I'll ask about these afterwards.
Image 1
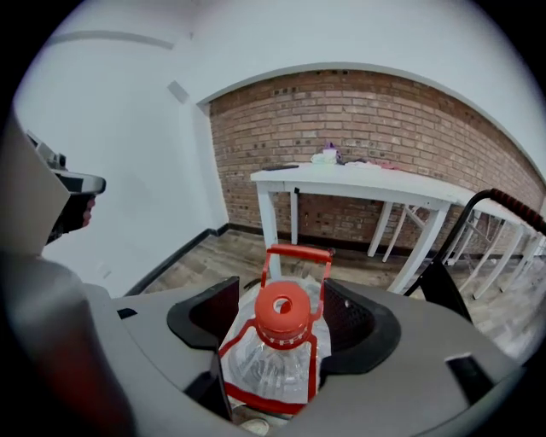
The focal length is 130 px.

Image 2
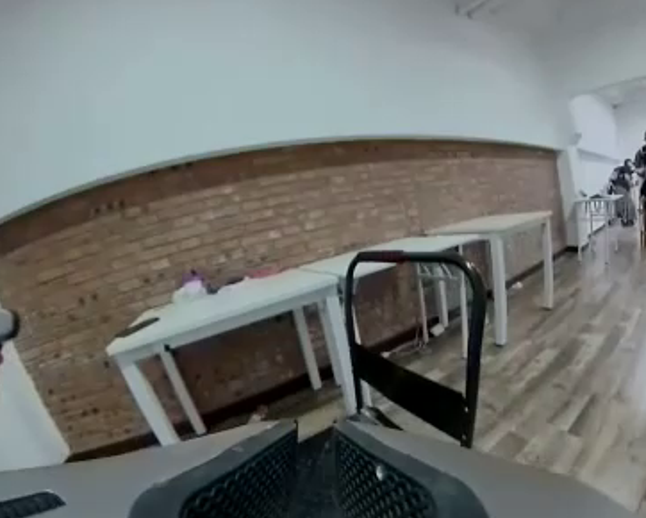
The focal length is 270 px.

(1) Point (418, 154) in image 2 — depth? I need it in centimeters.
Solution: 186.6 cm
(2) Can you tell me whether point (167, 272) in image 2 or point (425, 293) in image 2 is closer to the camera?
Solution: Point (167, 272) in image 2
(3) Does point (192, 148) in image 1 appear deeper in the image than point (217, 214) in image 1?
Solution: No
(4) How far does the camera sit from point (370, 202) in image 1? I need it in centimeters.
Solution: 87.3 cm
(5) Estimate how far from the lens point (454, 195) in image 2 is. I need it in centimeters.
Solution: 201.6 cm
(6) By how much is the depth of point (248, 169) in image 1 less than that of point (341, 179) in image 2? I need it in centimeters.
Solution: 49.5 cm
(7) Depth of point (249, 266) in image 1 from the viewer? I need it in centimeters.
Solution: 102.4 cm
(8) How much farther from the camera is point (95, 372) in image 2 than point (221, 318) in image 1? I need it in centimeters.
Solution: 99.4 cm
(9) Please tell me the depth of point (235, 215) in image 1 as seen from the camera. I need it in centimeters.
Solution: 144.5 cm
